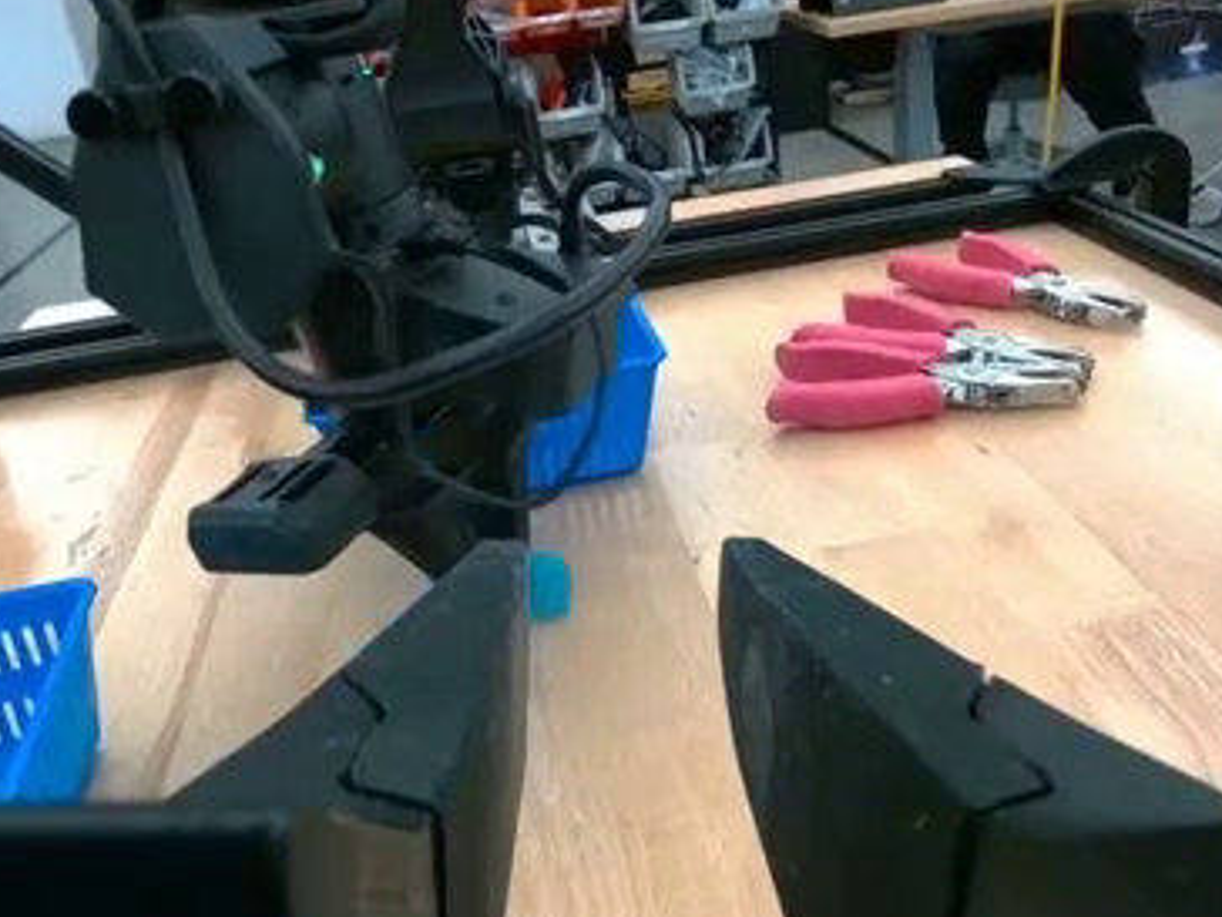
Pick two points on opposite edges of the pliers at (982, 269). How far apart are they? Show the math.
Physical size ≈ 12.6 cm
Edges: (896, 255), (1134, 296)
Size in the image = sqrt((1134 - 896)^2 + (296 - 255)^2) = 242 px
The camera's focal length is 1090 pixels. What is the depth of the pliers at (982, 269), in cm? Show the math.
Depth = focal length * physical size / size in the image = 1090 * 12.6 / 242 = 56.8 cm
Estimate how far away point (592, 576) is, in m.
0.414
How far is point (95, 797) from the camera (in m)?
0.343
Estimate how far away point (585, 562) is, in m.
0.421
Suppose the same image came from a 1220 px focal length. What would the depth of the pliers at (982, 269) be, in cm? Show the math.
Depth = focal length * physical size / size in the image = 1220 * 12.6 / 242 = 63.5 cm
